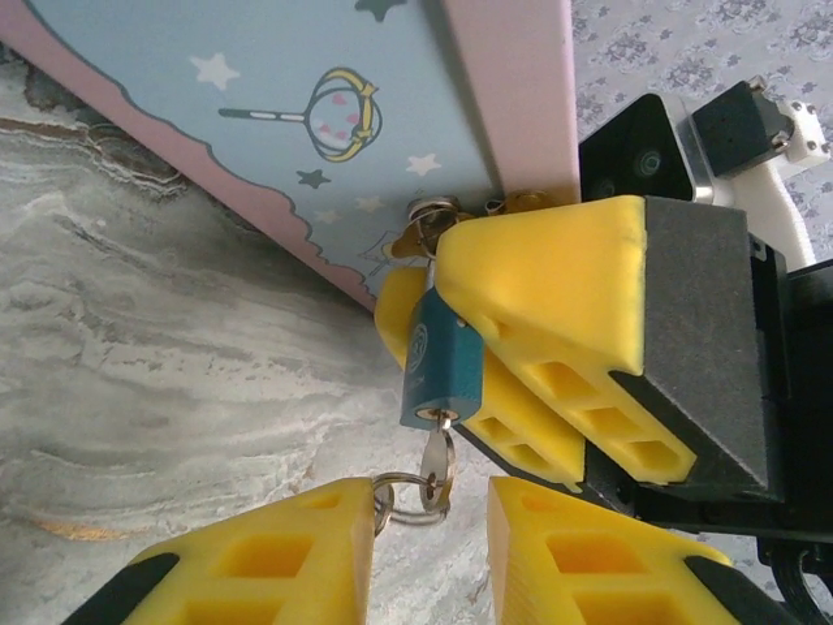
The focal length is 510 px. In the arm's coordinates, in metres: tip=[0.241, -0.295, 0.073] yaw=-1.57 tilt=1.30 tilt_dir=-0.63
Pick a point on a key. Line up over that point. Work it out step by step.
Key: pixel (441, 456)
Spot straight below the gripper: (192, 509)
Offset right in the image ≈ -0.004 m
Offset up in the image ≈ 0.007 m
Image right, in the arm's axes = (cos(yaw), sin(yaw)) = (cos(-1.57), sin(-1.57)) = (0.001, -1.000)
Image up, in the arm's axes = (-sin(yaw), cos(yaw)) = (1.000, 0.001)
Move = offset right · image right + offset up · image up = -0.004 · (0.001, -1.000) + 0.007 · (1.000, 0.001) = (0.007, 0.004) m
New position = tip + move = (0.241, -0.295) + (0.007, 0.004) = (0.248, -0.291) m
Length of the move = √(0.007² + 0.004²) = 0.008 m
Already lined up (within 0.02 m)? 0.008 < 0.02, so yes
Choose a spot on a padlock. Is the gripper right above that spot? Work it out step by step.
Padlock: pixel (443, 371)
Spot straight below the gripper: (192, 509)
Offset right in the image ≈ -0.007 m (as if seen from straight overhead; perspective puts the point's pixel right of the landing spot)
Offset up in the image ≈ 0.022 m
Image right, in the arm's axes = (cos(yaw), sin(yaw)) = (cos(-1.57), sin(-1.57)) = (0.001, -1.000)
Image up, in the arm's axes = (-sin(yaw), cos(yaw)) = (1.000, 0.001)
Move = offset right · image right + offset up · image up = -0.007 · (0.001, -1.000) + 0.022 · (1.000, 0.001) = (0.022, 0.007) m
New position = tip + move = (0.241, -0.295) + (0.022, 0.007) = (0.263, -0.288) m
Length of the move = √(0.022² + 0.007²) = 0.023 m
Lined up (within 0.02 m)? 0.023 ≥ 0.02, so no
